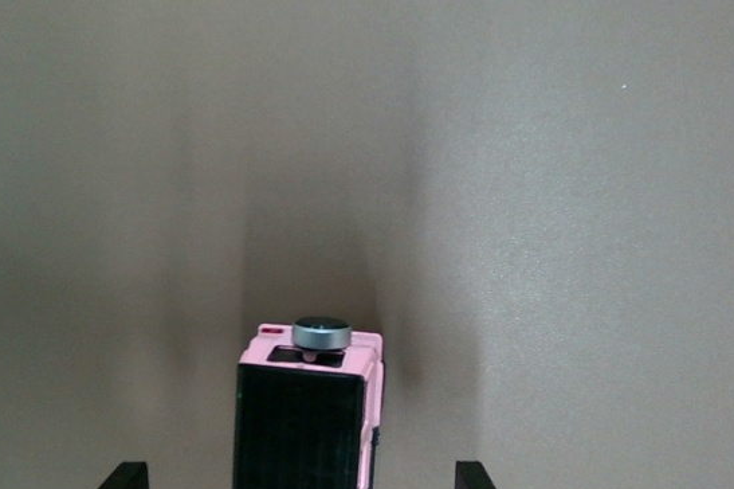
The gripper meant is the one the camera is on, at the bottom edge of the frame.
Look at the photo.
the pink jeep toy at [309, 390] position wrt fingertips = right: 0cm, then up: 3cm, then back: 1cm
